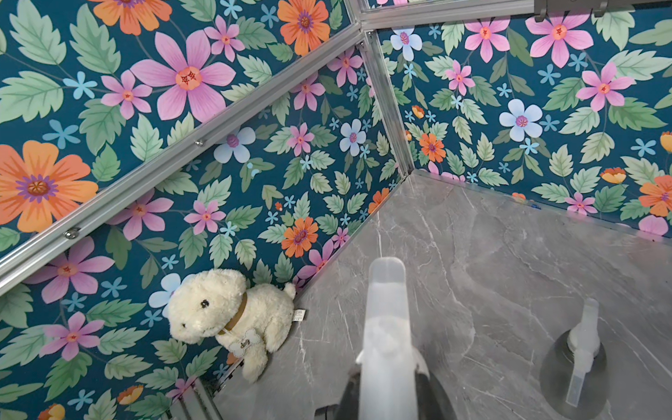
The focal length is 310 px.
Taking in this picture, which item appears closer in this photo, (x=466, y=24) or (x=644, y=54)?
(x=644, y=54)

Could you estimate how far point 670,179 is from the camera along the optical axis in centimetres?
42.6

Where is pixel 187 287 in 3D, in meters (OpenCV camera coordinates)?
(-0.269, 0.136, 0.611)

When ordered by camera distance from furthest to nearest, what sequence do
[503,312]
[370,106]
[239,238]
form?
[370,106], [239,238], [503,312]

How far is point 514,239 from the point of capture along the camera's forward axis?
0.598 metres

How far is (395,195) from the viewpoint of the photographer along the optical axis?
2.779 ft

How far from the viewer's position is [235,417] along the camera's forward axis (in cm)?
60.9

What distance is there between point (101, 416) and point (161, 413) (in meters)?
0.103

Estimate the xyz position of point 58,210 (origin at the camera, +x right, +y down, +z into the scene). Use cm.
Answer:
(-38.8, 0.1, 49.6)

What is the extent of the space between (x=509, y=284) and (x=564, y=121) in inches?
11.56

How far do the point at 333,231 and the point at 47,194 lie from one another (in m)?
0.540

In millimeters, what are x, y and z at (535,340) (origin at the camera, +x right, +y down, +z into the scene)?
(330, 201, 458)

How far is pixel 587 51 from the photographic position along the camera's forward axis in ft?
1.384

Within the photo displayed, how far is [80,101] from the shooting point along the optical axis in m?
0.482

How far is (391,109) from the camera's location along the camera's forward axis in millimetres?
809

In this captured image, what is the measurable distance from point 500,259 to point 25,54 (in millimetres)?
778

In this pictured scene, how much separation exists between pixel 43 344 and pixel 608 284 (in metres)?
0.917

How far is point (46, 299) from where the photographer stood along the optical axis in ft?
1.715

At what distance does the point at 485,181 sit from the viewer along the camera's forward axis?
72.6 cm

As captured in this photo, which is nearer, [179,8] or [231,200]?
[179,8]

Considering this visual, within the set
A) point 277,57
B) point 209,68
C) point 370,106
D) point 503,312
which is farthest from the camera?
point 370,106

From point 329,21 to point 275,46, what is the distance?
142 mm

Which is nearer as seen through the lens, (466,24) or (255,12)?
(466,24)
